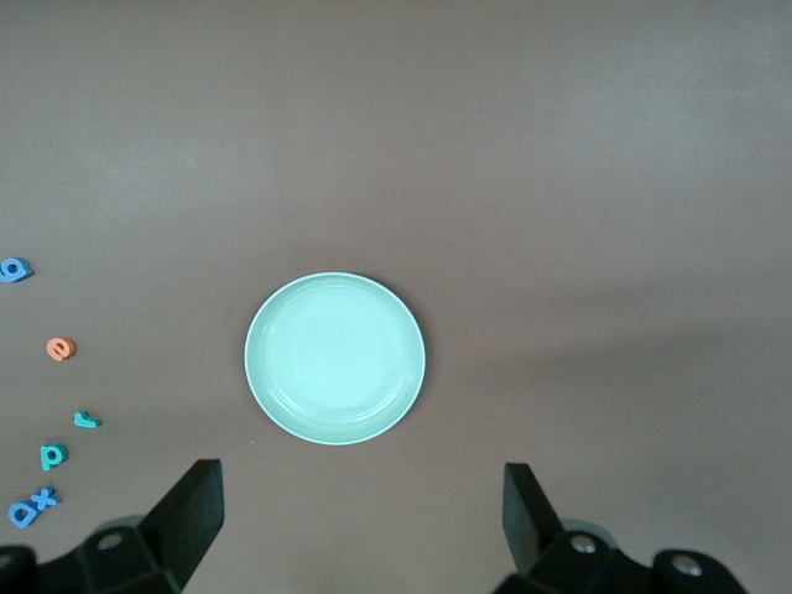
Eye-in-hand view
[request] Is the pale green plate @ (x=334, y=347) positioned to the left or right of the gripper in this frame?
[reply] Looks like left.
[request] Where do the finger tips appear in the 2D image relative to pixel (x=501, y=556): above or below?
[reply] In the 2D image, the finger tips are above pixel (x=501, y=556).
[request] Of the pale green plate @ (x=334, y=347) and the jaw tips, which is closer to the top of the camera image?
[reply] The pale green plate @ (x=334, y=347) is closer to the top edge than the jaw tips.
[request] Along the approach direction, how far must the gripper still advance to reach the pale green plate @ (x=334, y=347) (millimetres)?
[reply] Approximately 381 mm.
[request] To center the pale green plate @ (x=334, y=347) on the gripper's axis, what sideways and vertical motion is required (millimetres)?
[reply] Shift 59 mm to the left and 39 mm down.
